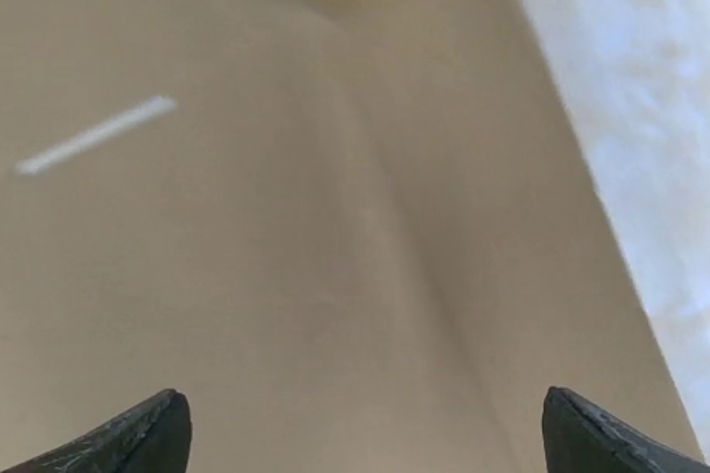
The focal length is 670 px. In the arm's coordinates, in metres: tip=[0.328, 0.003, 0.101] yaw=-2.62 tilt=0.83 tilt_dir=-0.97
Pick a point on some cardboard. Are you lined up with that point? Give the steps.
Cardboard: at (322, 253)
Spot straight below the gripper: (390, 360)
Gap right in the picture: about -0.024 m
Gap up in the picture: about 0.037 m
Picture right, in the arm's axes = (cos(yaw), sin(yaw)) = (cos(-2.62), sin(-2.62)) = (-0.867, -0.498)
Picture up, in the arm's axes = (-sin(yaw), cos(yaw)) = (0.498, -0.867)
Move = gap right * picture right + gap up * picture up = -0.024 * (-0.867, -0.498) + 0.037 * (0.498, -0.867) = (0.039, -0.020) m
Target = tip + move = (0.328, 0.003) + (0.039, -0.020) = (0.367, -0.017) m
Length of the move = sqrt(0.039^2 + (-0.020)^2) = 0.044 m
Lined up (within 0.02 m)? 0.044 >= 0.02, so no
